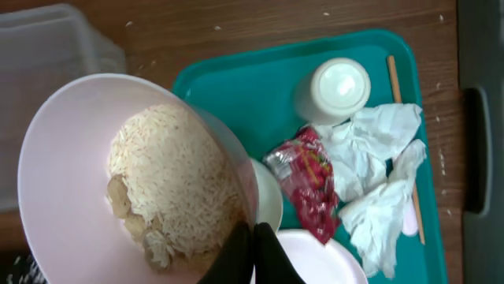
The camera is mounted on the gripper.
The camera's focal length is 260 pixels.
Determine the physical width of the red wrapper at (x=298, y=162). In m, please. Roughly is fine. ~0.06 m
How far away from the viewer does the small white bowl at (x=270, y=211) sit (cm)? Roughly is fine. ~28 cm
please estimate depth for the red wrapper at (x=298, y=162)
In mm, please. ~309 mm
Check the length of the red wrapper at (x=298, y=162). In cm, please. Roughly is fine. ~12 cm
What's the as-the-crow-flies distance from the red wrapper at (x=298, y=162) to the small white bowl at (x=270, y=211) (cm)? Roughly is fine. ~7 cm
